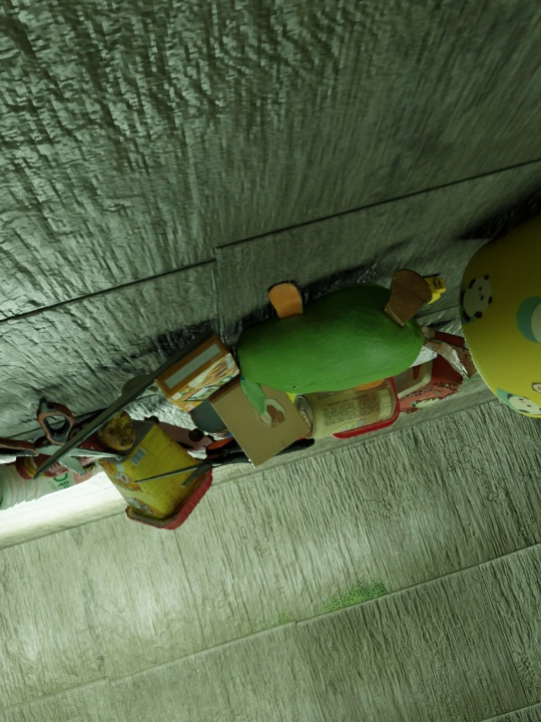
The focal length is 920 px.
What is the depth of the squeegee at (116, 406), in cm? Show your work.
Edges: (31, 476), (219, 335)
Physical size ≈ 26.5 cm
Apparent size = √((219 − 31)² + (476 − 335)²) = 235 px
Depth = focal length × physical size / apparent size = 920 × 26.5 / 235 = 103.7 cm
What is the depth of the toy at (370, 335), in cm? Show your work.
Edges: (246, 397), (464, 348)
Physical size ≈ 22.0 cm
Apparent size = √((464 − 246)² + (397 − 348)²) = 223 px
Depth = focal length × physical size / apparent size = 920 × 22.0 / 223 = 90.8 cm
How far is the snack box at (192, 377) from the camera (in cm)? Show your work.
Edges: (167, 399), (230, 350)
Physical size ≈ 8.2 cm
Apparent size = √((230 − 167)² + (399 − 350)²) = 80 px
Depth = focal length × physical size / apparent size = 920 × 8.2 / 80 = 94.3 cm
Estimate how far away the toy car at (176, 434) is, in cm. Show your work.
Edges: (145, 418), (206, 450)
Physical size ≈ 9.7 cm
Apparent size = √((206 − 145)² + (450 − 418)²) = 69 px
Depth = focal length × physical size / apparent size = 920 × 9.7 / 69 = 129.3 cm
